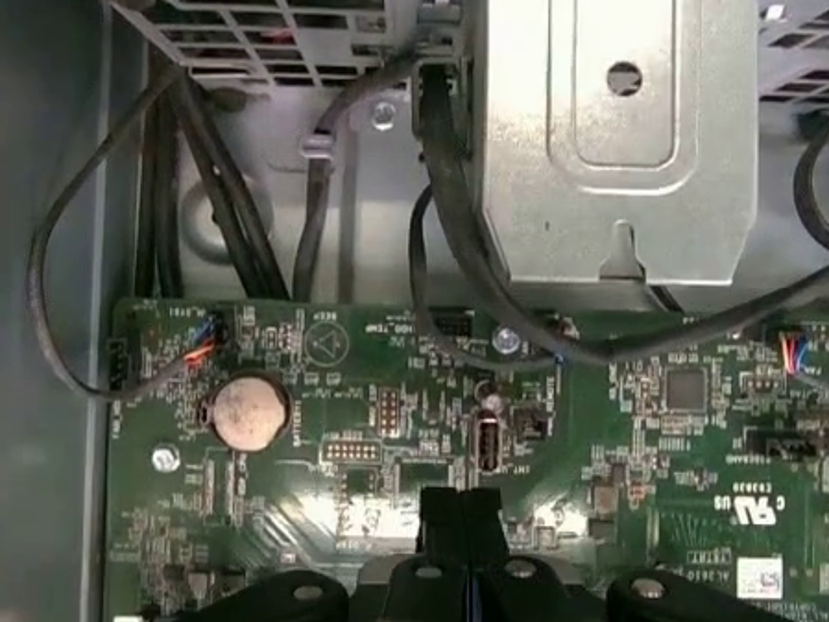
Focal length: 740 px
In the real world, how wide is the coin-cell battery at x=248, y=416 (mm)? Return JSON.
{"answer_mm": 21}
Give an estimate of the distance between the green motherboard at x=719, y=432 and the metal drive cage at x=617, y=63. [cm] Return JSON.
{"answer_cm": 12.7}
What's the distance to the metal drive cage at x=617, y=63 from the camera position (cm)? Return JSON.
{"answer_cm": 12.8}
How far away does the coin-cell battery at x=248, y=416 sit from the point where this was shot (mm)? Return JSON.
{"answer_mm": 198}
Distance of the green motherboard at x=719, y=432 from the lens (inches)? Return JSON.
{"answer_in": 8.2}
